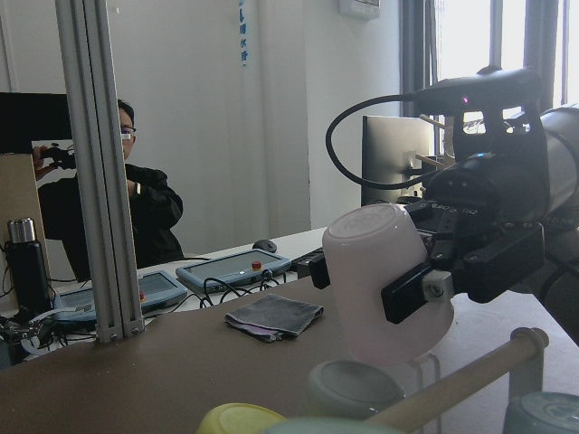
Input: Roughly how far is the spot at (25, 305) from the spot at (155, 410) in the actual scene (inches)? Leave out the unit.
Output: 28.5
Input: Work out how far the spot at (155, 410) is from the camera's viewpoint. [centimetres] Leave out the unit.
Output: 47.6
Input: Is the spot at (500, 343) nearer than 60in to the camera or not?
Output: Yes
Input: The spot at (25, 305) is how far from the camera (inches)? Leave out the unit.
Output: 39.9
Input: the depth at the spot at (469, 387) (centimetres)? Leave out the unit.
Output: 24.7
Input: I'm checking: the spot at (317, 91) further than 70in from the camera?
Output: Yes
